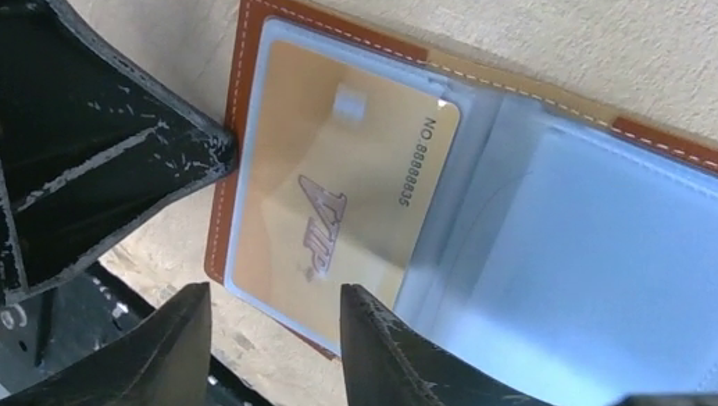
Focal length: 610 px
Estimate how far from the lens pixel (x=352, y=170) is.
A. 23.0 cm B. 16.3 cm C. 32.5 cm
B. 16.3 cm
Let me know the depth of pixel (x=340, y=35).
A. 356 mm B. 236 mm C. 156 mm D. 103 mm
C. 156 mm
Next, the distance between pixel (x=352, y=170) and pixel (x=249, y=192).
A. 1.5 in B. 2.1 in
A. 1.5 in
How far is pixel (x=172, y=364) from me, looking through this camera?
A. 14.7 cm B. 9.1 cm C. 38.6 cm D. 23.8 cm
B. 9.1 cm
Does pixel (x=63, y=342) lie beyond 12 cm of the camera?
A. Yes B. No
A. Yes
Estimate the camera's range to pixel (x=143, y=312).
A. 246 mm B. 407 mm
A. 246 mm
